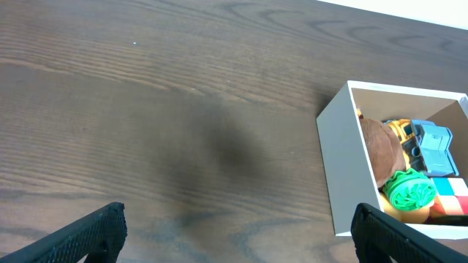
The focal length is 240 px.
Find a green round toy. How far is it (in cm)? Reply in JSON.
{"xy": [410, 187], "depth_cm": 27.6}
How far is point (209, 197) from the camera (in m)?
0.320
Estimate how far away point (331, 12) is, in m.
0.565
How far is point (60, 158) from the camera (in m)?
0.315
